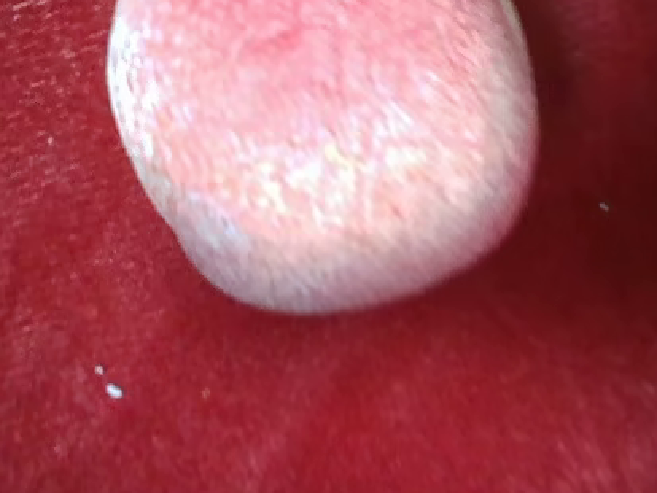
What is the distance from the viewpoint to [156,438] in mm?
225

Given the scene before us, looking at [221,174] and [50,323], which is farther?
[50,323]

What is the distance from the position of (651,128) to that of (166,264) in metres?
0.109

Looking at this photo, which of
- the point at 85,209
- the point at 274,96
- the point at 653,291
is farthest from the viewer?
the point at 653,291

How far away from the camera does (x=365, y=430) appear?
0.230 meters

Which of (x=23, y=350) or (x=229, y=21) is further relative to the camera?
(x=23, y=350)

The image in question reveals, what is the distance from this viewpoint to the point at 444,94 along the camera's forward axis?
13.7 cm

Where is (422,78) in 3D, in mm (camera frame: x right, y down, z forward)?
(13, -24, 135)

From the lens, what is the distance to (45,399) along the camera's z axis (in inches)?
8.58

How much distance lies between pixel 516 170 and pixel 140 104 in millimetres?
57

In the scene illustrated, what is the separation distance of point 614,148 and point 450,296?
4.8 cm

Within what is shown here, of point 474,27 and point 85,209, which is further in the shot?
point 85,209

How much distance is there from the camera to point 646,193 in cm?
21.5

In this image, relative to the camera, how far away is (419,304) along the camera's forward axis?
0.720ft

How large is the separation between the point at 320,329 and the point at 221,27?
0.099 meters

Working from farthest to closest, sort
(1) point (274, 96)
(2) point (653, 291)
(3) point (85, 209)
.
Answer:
(2) point (653, 291) > (3) point (85, 209) > (1) point (274, 96)

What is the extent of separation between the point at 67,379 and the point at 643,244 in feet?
0.434

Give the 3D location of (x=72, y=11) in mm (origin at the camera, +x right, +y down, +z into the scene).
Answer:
(-50, -46, 188)

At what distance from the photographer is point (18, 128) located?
19.5 centimetres

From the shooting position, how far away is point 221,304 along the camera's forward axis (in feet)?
0.704

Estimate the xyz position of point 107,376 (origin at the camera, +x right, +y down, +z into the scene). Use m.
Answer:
(-0.049, 0.029, 0.218)

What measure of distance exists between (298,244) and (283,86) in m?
0.023

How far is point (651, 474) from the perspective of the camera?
0.244m
